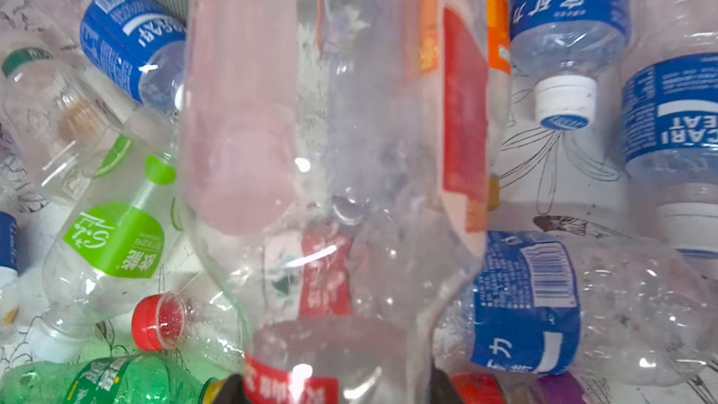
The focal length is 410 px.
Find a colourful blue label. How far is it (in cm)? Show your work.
Position in the image: (528, 325)
Edges: (474, 301), (578, 303)
Apparent size = √((578 - 474)² + (303 - 301)²) = 104 px
Real size ≈ 4.7 cm
Distance from the camera = focal length · real size / apparent size = 410 · 4.7 / 104 = 18.5 cm
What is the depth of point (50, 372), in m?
0.258
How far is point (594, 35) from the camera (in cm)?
22.5
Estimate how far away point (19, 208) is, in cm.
35.0
